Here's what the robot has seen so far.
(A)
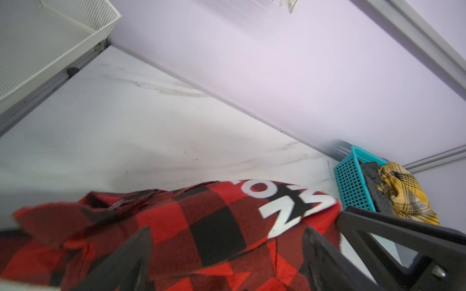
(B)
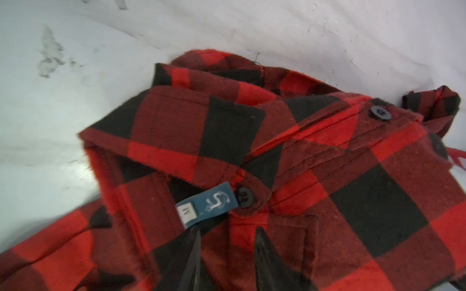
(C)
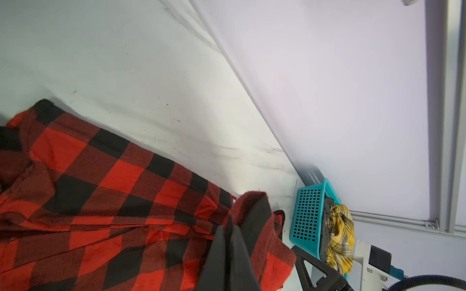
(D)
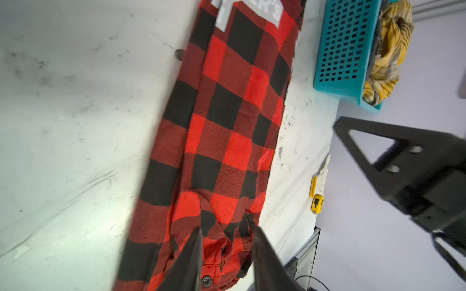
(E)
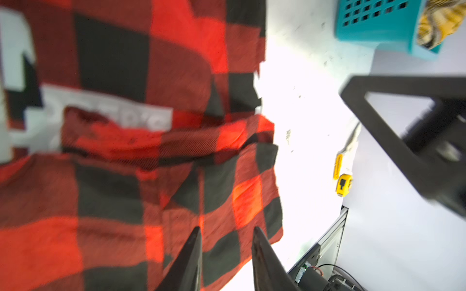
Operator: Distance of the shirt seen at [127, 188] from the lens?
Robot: Somewhere near 9.8 centimetres.
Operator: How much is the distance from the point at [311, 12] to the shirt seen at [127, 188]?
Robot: Looks like 29.9 centimetres.
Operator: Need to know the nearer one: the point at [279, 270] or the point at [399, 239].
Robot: Pretty sure it's the point at [279, 270].
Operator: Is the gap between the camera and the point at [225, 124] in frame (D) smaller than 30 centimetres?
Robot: yep
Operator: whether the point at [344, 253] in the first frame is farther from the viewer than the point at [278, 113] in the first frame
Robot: nope
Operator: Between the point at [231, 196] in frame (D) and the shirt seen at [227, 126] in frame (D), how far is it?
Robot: Close to 9.2 centimetres.
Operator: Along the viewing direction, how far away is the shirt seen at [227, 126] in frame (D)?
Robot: 20.2 centimetres.
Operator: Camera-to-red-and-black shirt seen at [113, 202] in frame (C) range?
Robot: Its depth is about 22.9 centimetres.
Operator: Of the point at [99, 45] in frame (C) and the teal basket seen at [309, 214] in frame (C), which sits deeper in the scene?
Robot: It's the teal basket seen at [309, 214] in frame (C).
